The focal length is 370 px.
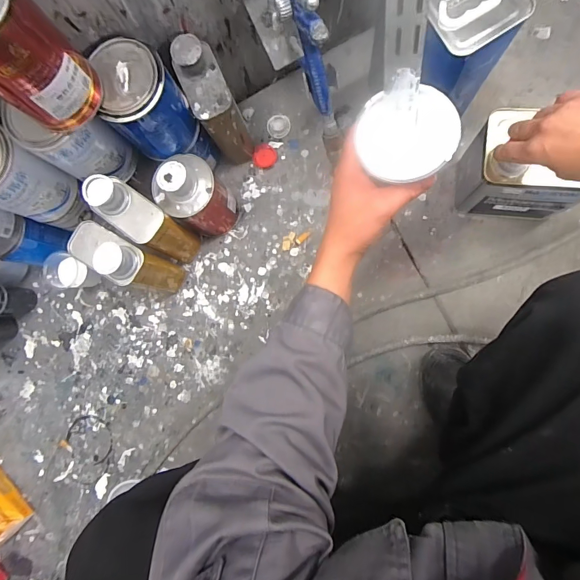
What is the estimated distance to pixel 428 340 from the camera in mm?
658

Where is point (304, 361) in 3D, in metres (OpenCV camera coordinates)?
(0.014, 0.068, 0.353)

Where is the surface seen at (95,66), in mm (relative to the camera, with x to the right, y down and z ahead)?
(-243, -280, 467)

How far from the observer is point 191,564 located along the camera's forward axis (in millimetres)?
265

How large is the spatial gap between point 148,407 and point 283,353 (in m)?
0.479

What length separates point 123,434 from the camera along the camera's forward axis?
72.6cm

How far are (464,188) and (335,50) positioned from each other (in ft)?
1.158

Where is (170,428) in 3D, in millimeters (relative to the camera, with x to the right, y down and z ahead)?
(-227, 264, 710)

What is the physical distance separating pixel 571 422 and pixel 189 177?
0.539 m

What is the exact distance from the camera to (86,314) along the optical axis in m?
0.746

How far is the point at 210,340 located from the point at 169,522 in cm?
42.4

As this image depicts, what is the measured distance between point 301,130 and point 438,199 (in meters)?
0.286

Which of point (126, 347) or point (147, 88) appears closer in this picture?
point (147, 88)

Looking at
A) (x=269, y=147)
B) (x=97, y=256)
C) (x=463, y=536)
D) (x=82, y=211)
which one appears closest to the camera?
(x=463, y=536)

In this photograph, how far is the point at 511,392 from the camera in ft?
1.018

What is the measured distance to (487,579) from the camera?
0.252 m

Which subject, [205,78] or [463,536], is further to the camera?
[205,78]

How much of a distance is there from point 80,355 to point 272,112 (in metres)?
0.616

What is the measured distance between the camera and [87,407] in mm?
741

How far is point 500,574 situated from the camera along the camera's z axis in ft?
0.834

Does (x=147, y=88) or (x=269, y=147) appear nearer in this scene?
(x=147, y=88)

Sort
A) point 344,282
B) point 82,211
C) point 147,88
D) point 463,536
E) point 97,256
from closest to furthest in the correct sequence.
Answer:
point 463,536
point 344,282
point 147,88
point 97,256
point 82,211

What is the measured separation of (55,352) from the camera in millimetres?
757
